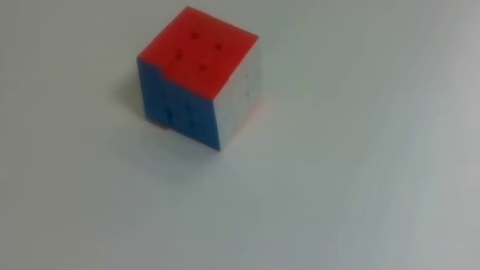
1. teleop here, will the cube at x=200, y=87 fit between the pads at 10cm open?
yes
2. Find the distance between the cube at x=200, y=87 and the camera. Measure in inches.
16.1in
